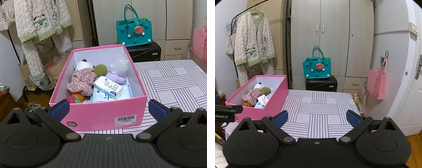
The tissue pack at (108, 87) and the point at (185, 52) are 128 cm apart.
From the viewpoint of this photo, the green ball at (100, 69) is 41 cm away.
The distance from the camera to the tissue pack at (108, 87) is 37 cm.
Checking the pale purple plush at (118, 75) against the orange toy at (79, 97), the farther from the camera turns out to be the pale purple plush.
Behind the floral dress at (82, 81), at a greater camera distance, sits the teal bag at (134, 33), by 55 cm.
Seen from the camera, the pink box at (100, 115) lies at a depth of 26 cm.
Going straight from the teal bag at (134, 33) to the floral dress at (82, 81) covers 75 cm.
